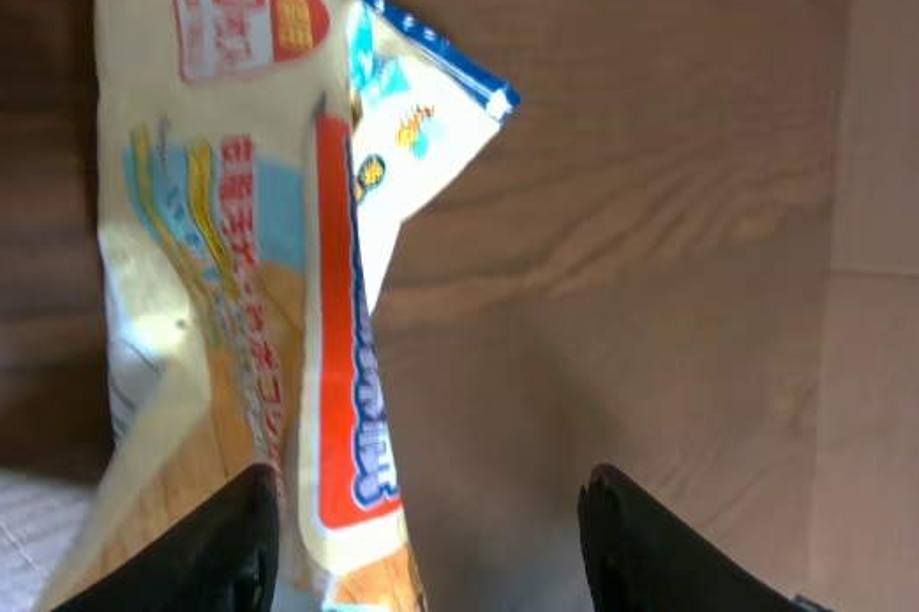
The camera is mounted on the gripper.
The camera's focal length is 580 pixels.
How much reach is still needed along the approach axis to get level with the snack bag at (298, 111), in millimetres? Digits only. 53
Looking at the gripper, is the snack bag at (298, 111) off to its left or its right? left
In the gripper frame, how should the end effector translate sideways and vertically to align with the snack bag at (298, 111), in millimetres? left by 26 and up by 54
